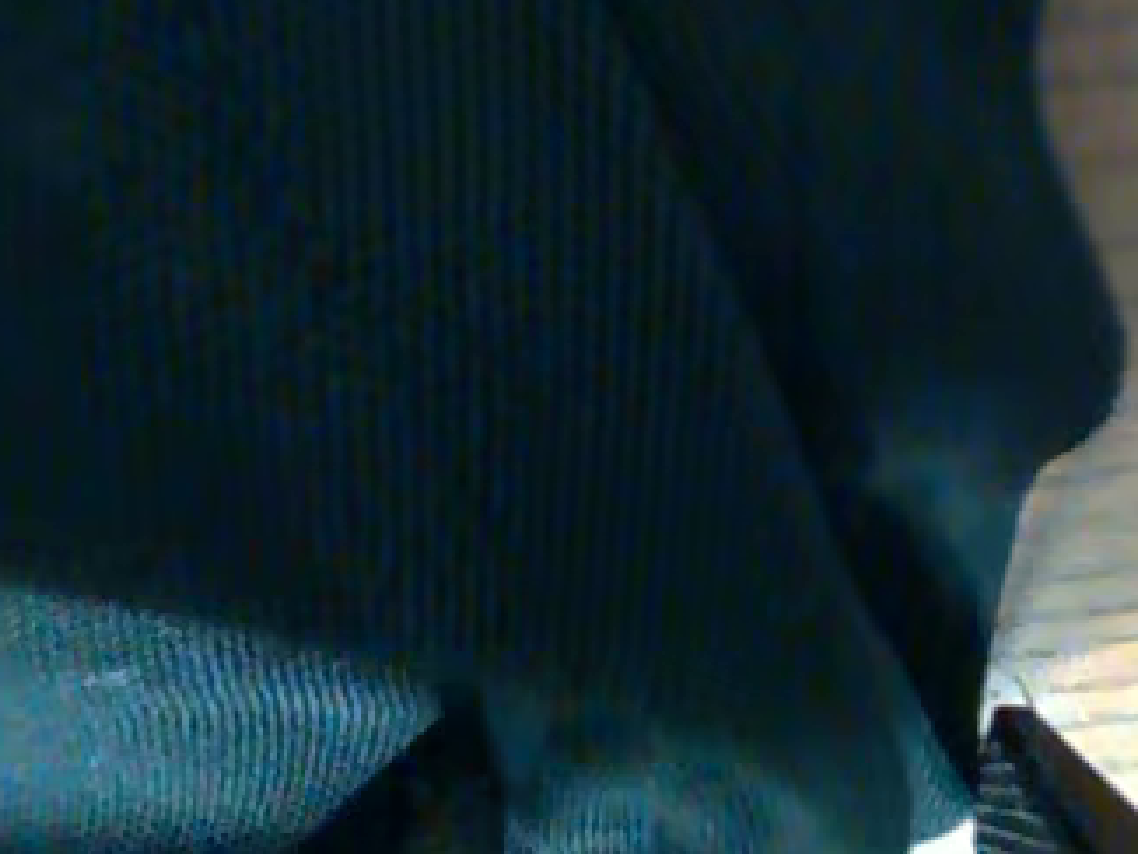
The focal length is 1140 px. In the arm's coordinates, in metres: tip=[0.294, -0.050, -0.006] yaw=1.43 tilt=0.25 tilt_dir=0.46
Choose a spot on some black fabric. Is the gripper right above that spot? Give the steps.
Black fabric: pixel (369, 292)
Spot straight below the gripper: (740, 797)
Offset right in the image ≈ -0.022 m
Offset up in the image ≈ 0.047 m
Image right, in the arm's axes = (cos(yaw), sin(yaw)) = (cos(1.43), sin(1.43)) = (0.140, 0.990)
Image up, in the arm's axes = (-sin(yaw), cos(yaw)) = (-0.990, 0.140)
Move = offset right · image right + offset up · image up = -0.022 · (0.140, 0.990) + 0.047 · (-0.990, 0.140) = (-0.050, -0.015) m
New position = tip + move = (0.294, -0.050) + (-0.050, -0.015) = (0.244, -0.065) m
Distance to move = √((-0.050)² + (-0.015)²) = 0.052 m
Lined up (within 0.02 m)? 0.052 ≥ 0.02, so no
